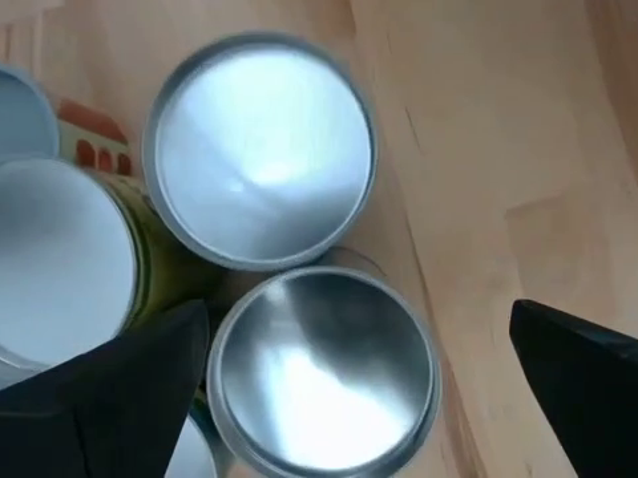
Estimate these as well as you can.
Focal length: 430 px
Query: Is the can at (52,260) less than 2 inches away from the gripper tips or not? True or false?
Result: False
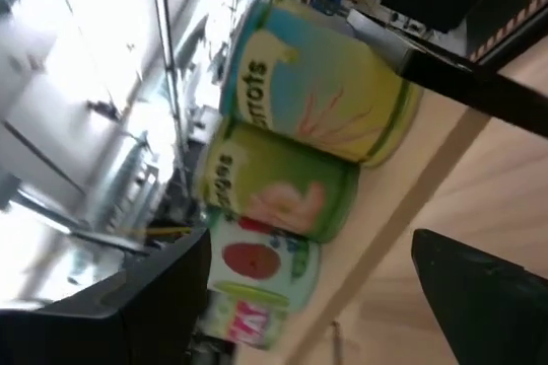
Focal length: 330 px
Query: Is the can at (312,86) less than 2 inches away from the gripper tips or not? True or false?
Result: False
